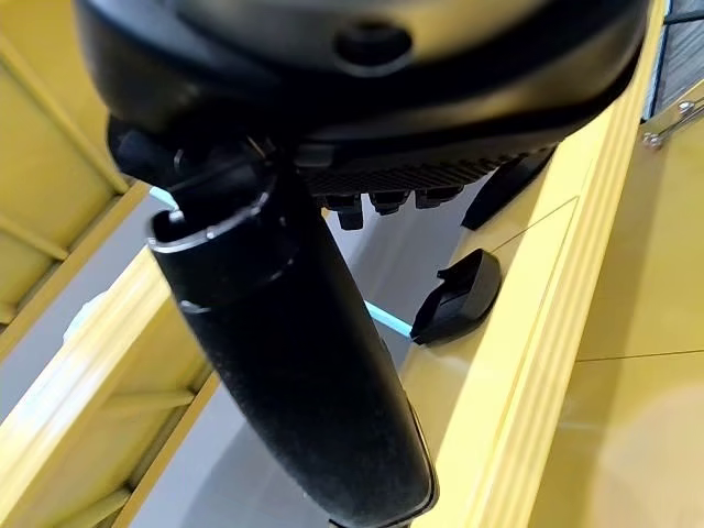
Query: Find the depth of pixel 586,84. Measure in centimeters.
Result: It's about 5.2 centimeters away.
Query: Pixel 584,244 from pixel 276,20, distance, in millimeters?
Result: The distance is about 442 millimeters.
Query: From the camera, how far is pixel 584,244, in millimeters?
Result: The camera is 382 millimeters from pixel 584,244.
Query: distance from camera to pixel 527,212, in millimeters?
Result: 523 millimeters.
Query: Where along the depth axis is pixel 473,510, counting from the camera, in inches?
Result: 11.6 inches or so.
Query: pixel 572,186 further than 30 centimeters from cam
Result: Yes.
